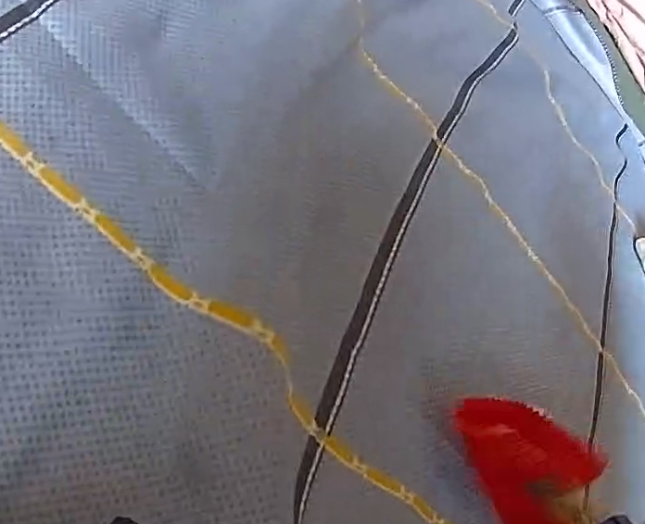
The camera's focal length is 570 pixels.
What distance separates the spot at (224,22) from the camera?
a: 0.271 m
b: 0.133 m
c: 0.190 m
Answer:
c
What distance separates the spot at (66,459) from the camera?
a: 0.031 m
b: 0.112 m
c: 0.059 m
Answer:
b
What distance separates the spot at (157,346) from the camera?
a: 0.136 m
b: 0.069 m
c: 0.267 m
d: 0.035 m
Answer:
a
